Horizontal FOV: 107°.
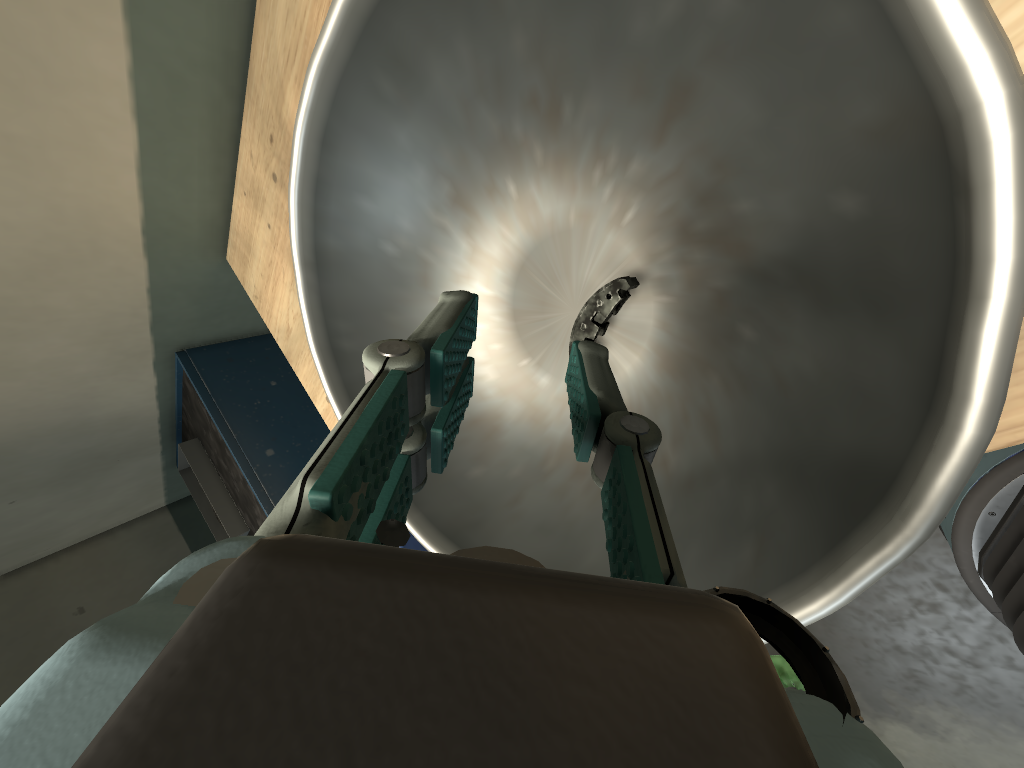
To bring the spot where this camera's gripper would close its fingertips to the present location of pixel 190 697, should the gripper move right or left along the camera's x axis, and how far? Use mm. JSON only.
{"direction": "left", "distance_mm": 16}

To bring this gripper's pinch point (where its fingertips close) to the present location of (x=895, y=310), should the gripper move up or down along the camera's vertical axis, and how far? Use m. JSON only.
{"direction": "up", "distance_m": 0.021}

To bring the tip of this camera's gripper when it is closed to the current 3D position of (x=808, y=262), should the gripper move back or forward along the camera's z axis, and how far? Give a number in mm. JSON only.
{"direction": "forward", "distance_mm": 27}

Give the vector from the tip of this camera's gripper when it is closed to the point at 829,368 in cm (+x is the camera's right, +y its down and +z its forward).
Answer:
(12.8, -0.4, 2.3)

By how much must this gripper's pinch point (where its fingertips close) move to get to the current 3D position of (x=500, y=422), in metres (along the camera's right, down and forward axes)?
(-0.013, 0.036, 0.197)

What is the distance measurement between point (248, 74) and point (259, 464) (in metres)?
0.64

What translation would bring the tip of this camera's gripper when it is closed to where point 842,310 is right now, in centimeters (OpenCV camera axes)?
(12.6, -2.6, 1.4)

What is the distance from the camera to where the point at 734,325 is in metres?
0.21

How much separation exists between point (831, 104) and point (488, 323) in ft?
0.79

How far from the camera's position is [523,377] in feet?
1.06

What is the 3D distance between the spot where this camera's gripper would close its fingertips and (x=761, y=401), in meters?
0.14

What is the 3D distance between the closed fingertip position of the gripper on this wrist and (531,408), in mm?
190

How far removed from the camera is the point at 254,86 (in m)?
0.44

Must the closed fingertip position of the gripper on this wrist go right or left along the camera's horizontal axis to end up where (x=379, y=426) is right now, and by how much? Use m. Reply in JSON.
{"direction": "left", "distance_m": 0.028}

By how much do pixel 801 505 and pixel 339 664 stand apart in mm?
193

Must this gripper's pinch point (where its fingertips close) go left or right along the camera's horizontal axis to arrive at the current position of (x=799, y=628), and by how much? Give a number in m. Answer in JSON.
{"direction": "right", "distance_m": 0.030}

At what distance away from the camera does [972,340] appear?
9.1cm

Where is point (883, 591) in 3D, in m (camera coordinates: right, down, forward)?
(0.976, 0.545, 0.991)

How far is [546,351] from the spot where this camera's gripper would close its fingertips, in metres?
0.17

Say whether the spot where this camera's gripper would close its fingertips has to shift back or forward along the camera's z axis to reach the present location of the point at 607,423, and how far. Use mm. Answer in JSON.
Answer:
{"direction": "back", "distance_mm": 34}
